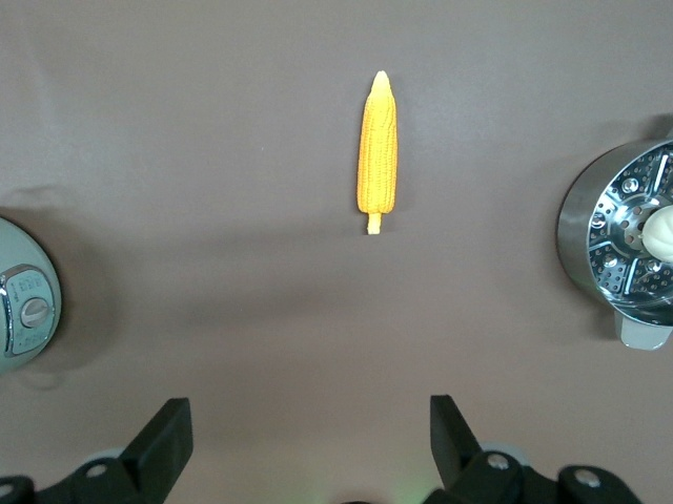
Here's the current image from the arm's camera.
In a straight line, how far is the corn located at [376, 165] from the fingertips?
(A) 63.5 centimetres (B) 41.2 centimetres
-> B
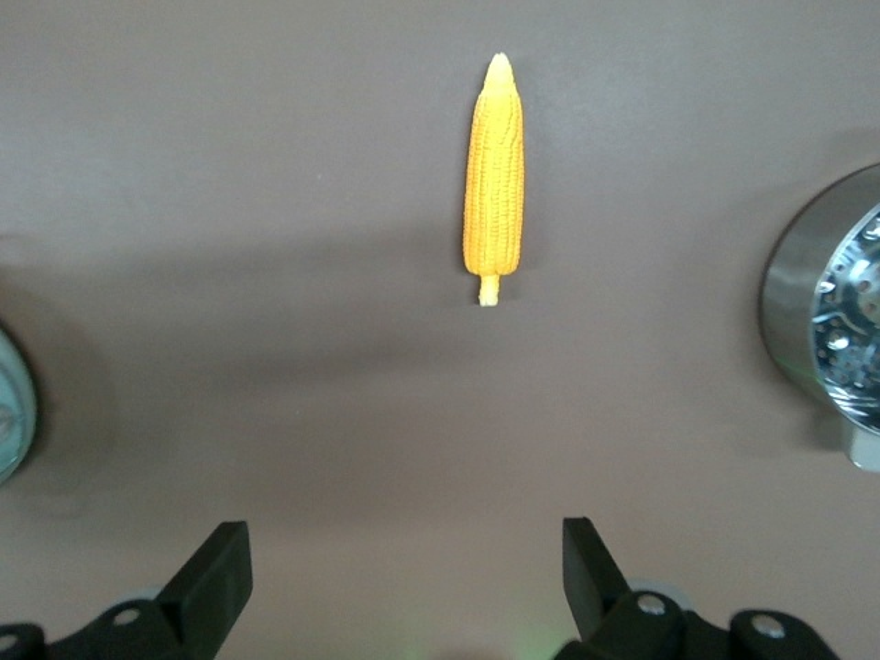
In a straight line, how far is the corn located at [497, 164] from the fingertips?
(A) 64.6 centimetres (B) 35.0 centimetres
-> B
